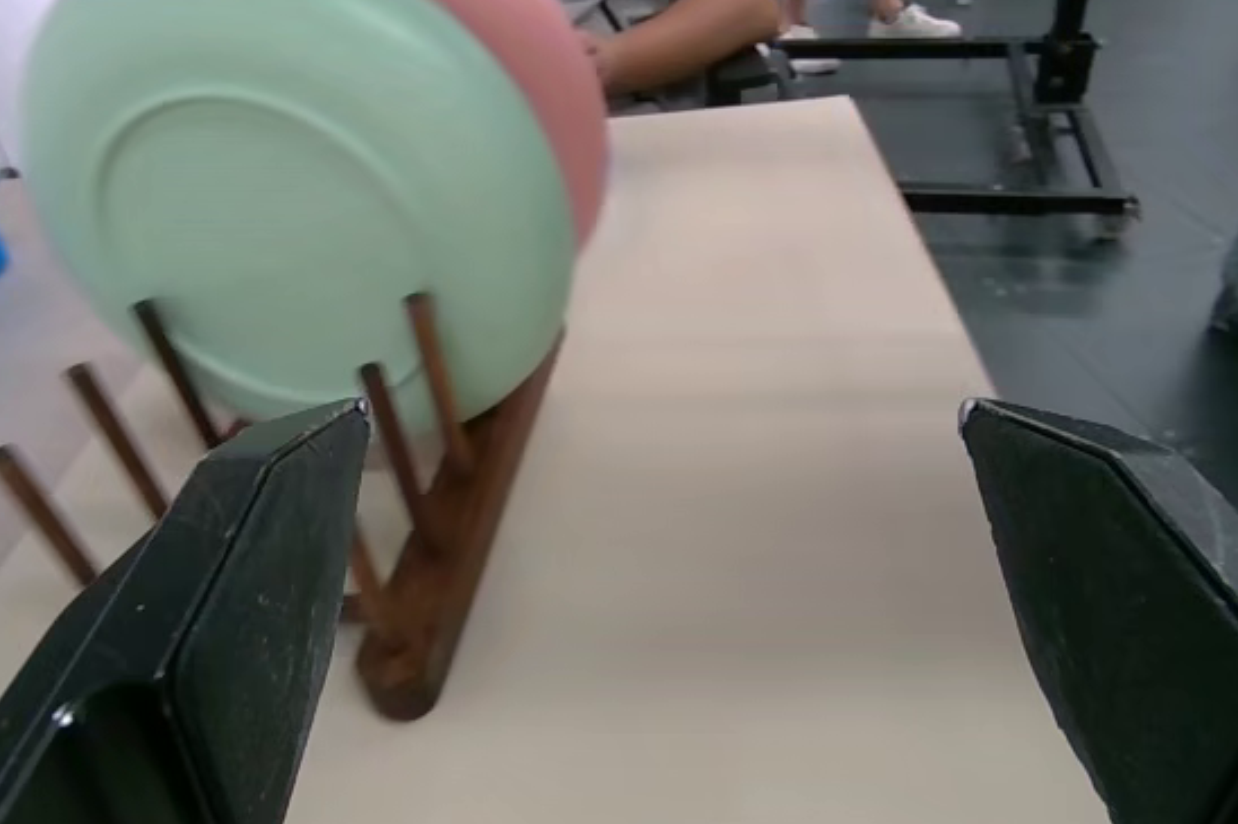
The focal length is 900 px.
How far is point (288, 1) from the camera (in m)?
0.246
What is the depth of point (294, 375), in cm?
33.5
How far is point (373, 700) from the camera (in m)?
0.267
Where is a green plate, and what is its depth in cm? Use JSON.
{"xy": [276, 147], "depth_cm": 27.1}
